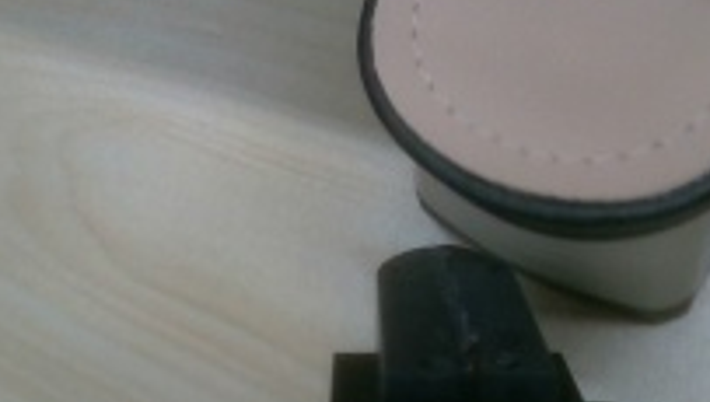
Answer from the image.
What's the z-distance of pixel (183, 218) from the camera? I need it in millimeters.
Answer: 150 mm.
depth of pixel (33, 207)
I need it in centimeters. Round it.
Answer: 16 cm.
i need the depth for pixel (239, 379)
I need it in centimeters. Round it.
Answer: 14 cm.
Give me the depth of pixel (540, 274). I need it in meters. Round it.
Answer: 0.13 m.
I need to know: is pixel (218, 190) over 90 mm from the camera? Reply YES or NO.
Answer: YES.
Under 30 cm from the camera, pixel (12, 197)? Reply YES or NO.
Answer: YES.
